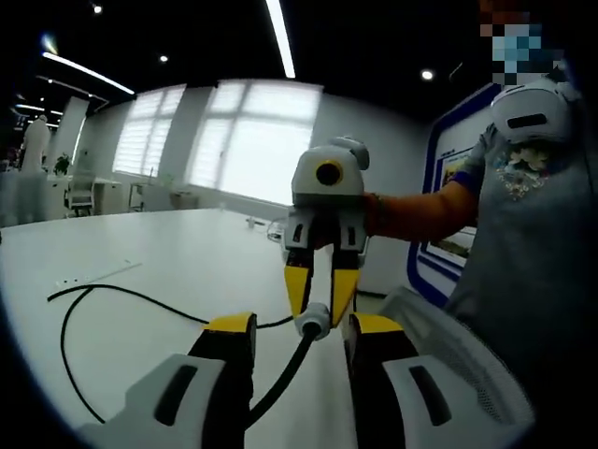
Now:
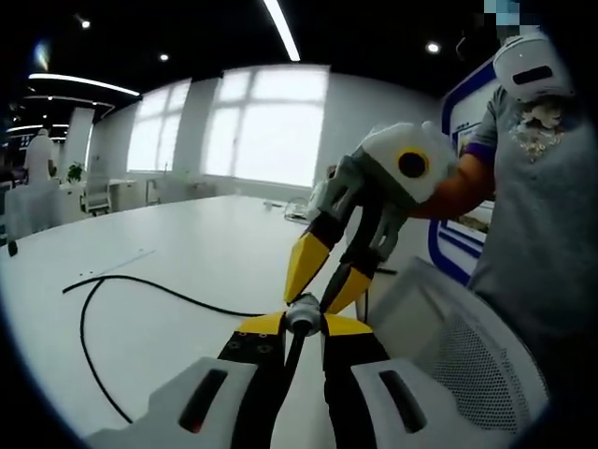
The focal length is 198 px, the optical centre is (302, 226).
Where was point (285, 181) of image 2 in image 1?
[268, 199]
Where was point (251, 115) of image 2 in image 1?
[241, 129]
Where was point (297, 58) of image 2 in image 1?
[292, 75]
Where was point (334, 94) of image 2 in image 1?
[325, 115]
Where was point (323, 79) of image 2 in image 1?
[315, 99]
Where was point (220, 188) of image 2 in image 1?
[203, 200]
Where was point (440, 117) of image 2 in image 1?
[427, 143]
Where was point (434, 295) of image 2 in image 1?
[416, 320]
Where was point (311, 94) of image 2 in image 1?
[302, 113]
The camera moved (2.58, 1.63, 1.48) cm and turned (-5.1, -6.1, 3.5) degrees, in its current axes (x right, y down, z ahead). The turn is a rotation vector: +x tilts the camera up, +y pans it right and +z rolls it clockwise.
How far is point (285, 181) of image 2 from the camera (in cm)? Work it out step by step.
In image 1: (268, 199)
Lens distortion: small
With the camera's turn undone = (268, 199) rotated by (5.1, 6.1, -3.5) degrees = (287, 183)
Shift in x = 287 - 285 = 2 px, too small to triangulate
Depth: about 259.5 cm
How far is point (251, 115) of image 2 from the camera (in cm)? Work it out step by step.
In image 1: (241, 129)
Lens distortion: too large to triangulate
Depth: about 252.7 cm
